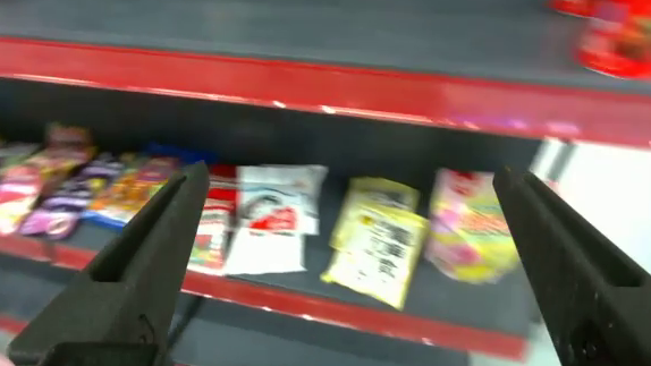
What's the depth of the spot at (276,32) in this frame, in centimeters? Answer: 36.0 cm
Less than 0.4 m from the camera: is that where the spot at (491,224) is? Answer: No
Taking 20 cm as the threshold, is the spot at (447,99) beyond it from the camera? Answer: Yes
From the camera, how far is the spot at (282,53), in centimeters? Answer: 31.6 cm
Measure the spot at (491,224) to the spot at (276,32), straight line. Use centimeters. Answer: 40.3 cm
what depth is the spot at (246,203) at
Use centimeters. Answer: 69.3 cm
